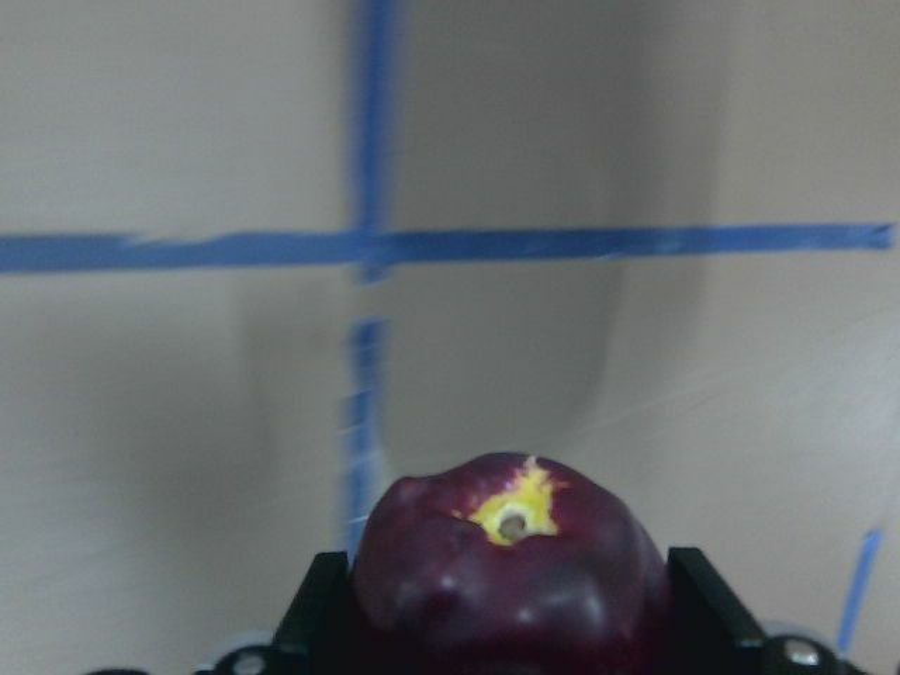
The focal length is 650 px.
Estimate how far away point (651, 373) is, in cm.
24.0
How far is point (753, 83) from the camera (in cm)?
21.7
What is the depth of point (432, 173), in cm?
19.6
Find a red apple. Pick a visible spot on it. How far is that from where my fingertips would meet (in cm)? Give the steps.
Where the fingertips would meet: at (504, 574), depth ≈ 16.0 cm
Red apple: at (501, 563), depth ≈ 12.8 cm
Ahead = object depth - fingertip depth = 12.8 - 16.0 = -3.2 cm
Right of the fingertips ≈ -0.3 cm
Down from the fingertips ≈ -1.4 cm
Straight-line distance = √(ahead² + right² + down²) = √((-3.2)² + (-0.3)² + (-1.4)²) = 3.5 cm
